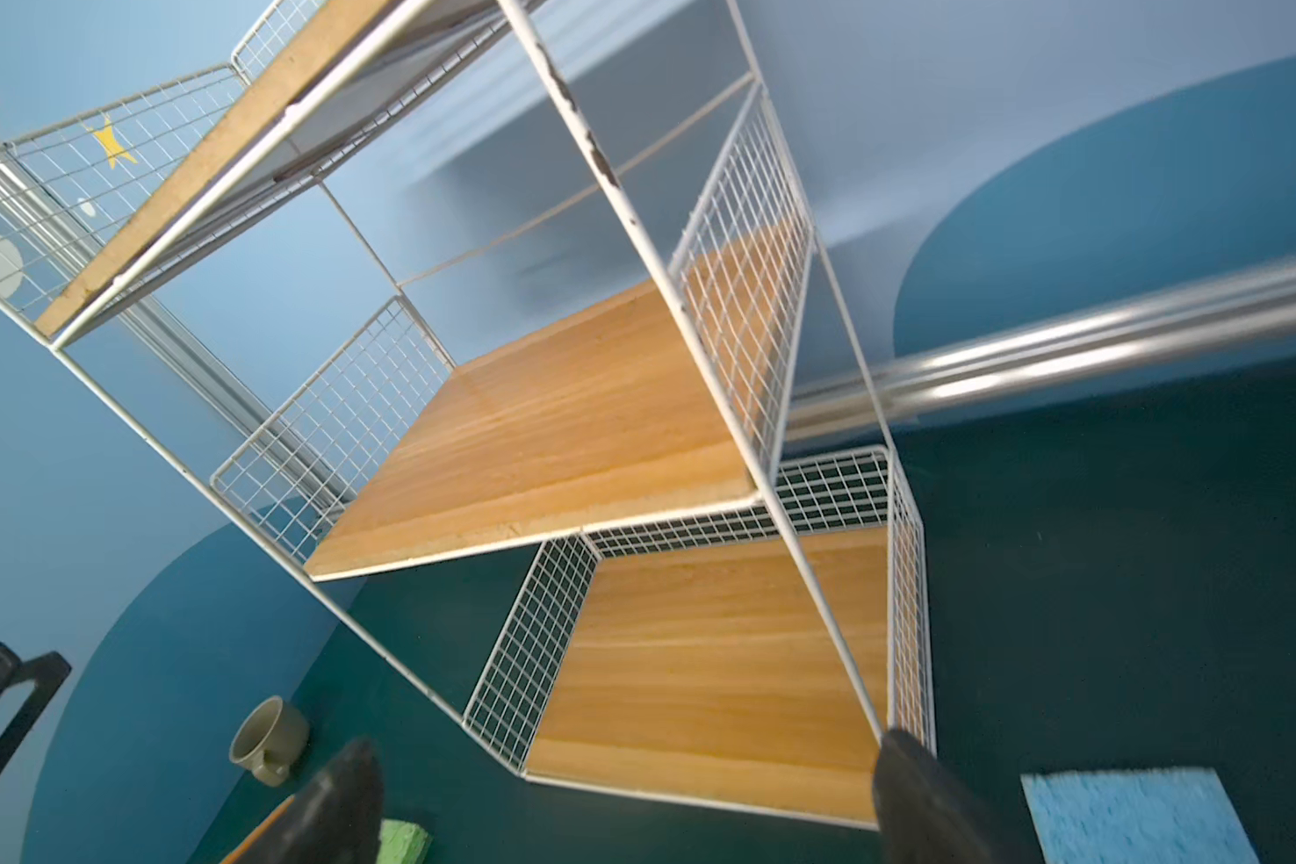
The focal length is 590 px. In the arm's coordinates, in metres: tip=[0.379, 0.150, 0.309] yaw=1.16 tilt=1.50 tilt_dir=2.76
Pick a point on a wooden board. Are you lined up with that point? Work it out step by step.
Wooden board: at (701, 696)
Going straight down, the gripper lands: below the picture
Error right in the picture ≈ -0.076 m
Error up in the picture ≈ 0.217 m
Picture right, in the arm's axes = (cos(yaw), sin(yaw)) = (cos(1.16), sin(1.16)) = (0.399, 0.917)
Picture up, in the arm's axes = (-sin(yaw), cos(yaw)) = (-0.917, 0.399)
Move = error right × picture right + error up × picture up = -0.076 × (0.399, 0.917) + 0.217 × (-0.917, 0.399) = (-0.229, 0.017) m
Target = tip + move = (0.379, 0.150) + (-0.229, 0.017) = (0.150, 0.167) m
Distance to move = √((-0.229)² + 0.017²) = 0.230 m
Lined up (within 0.02 m)? 0.230 ≥ 0.02, so no
